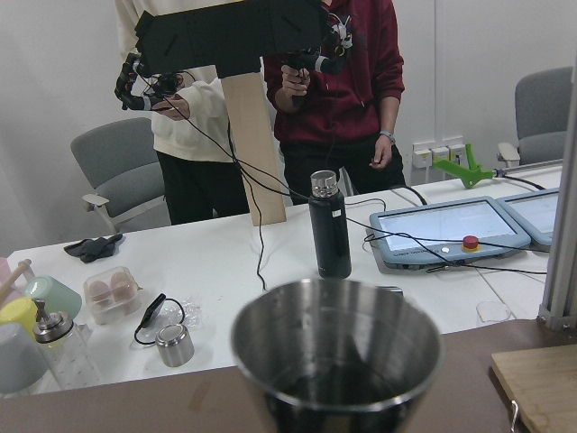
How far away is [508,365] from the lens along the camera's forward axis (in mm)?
512

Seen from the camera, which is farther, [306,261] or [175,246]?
[175,246]

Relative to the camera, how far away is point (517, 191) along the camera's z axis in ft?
3.773

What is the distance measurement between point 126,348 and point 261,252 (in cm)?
39.6

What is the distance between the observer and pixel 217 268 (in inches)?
39.20

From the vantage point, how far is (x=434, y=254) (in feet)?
2.950

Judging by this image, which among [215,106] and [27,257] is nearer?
[27,257]

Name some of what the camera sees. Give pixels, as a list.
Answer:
- steel cup [334,352]

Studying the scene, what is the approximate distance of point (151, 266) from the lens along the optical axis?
1.026m

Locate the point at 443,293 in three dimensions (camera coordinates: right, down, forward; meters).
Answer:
(0.302, 0.147, 0.823)

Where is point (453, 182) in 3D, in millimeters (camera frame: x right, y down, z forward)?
(497, -109, 1263)

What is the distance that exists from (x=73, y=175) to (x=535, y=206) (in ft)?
7.181

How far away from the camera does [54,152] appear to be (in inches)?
87.74

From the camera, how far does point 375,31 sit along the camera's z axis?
1.391 metres

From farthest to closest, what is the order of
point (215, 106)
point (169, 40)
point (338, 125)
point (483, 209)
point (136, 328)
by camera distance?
1. point (338, 125)
2. point (215, 106)
3. point (483, 209)
4. point (169, 40)
5. point (136, 328)

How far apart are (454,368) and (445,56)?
6.426ft

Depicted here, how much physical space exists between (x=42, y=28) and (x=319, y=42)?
1.725m

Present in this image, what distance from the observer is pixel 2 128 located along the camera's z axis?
214.3 centimetres
